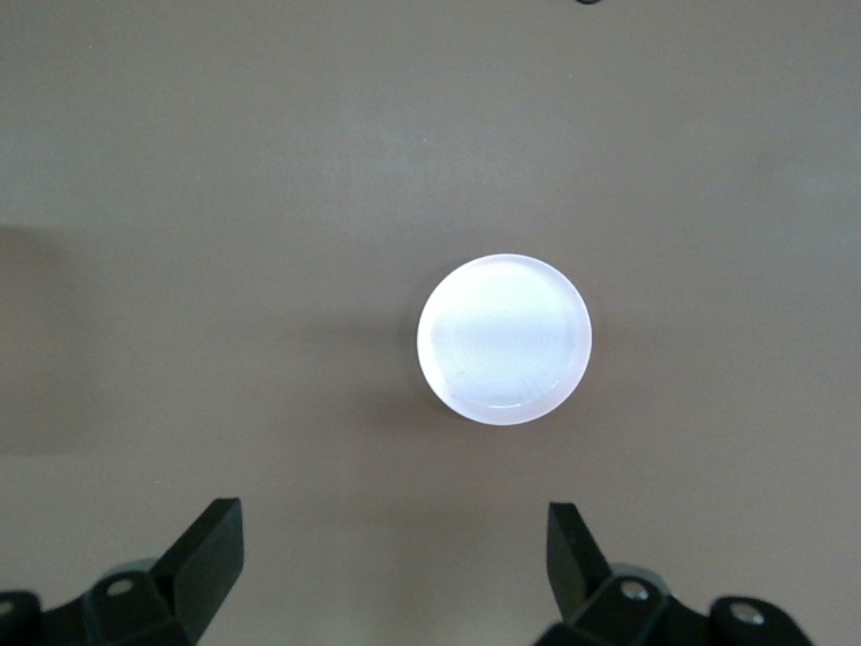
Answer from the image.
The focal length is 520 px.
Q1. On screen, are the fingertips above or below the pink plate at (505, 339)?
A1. below

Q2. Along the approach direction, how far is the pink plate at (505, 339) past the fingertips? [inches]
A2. 15.8 in

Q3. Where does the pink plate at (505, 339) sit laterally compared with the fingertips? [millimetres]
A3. 92 mm to the right

